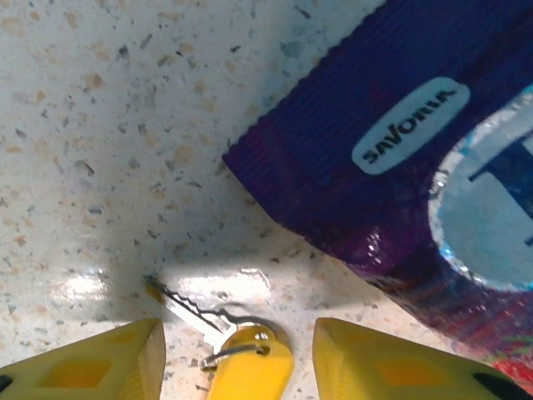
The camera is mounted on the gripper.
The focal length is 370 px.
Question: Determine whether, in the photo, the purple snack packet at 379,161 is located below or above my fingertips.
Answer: Above.

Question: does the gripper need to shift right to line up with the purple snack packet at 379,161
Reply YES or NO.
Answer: YES.

